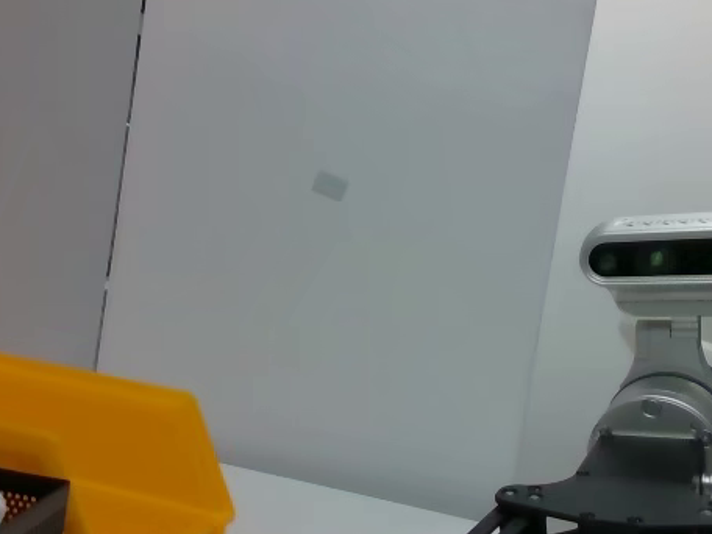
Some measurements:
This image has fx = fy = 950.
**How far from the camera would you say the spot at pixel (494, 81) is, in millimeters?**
836 mm

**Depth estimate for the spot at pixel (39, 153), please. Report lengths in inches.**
29.7 in

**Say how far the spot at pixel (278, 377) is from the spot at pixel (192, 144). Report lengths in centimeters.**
23.0 cm

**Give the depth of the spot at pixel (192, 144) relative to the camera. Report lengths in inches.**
34.7 in

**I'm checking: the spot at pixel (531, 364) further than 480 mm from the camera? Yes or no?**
yes

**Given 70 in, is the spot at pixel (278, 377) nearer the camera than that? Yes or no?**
yes

